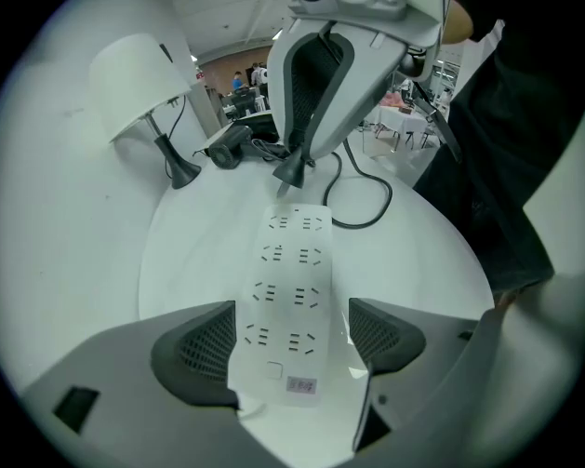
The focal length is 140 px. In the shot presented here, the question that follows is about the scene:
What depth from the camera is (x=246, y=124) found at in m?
0.48

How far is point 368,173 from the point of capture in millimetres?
246

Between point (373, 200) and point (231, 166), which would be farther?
point (231, 166)

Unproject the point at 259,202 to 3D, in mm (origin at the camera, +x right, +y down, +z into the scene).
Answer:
(-56, -55, 235)

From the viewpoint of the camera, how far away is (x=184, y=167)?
29.3cm

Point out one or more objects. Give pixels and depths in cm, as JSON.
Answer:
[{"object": "power strip", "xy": [287, 267], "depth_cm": 14.5}]

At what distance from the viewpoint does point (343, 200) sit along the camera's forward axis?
0.22 metres

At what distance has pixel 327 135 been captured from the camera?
8.1 cm

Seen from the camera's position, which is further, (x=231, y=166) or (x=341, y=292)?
(x=231, y=166)

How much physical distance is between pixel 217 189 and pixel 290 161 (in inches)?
9.19

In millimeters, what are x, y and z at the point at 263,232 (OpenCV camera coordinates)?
(-36, -2, 170)

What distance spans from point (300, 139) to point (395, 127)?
259.6 centimetres

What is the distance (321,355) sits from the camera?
0.327 feet

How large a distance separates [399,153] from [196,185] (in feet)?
8.97

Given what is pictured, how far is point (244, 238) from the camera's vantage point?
201 mm

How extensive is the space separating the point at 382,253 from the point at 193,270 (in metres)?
0.27

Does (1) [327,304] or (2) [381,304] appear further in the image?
(1) [327,304]

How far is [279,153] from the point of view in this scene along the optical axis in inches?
10.40
